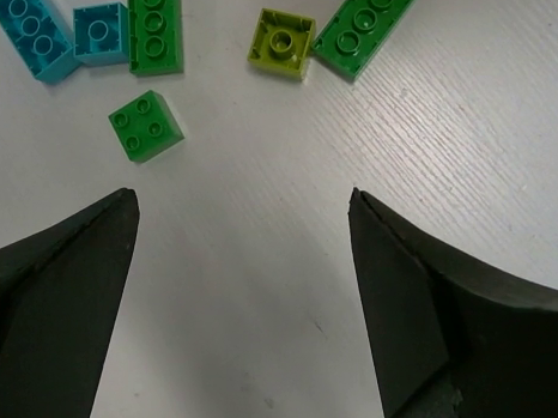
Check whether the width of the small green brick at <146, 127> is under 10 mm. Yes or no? no
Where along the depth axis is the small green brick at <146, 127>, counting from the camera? 274 mm
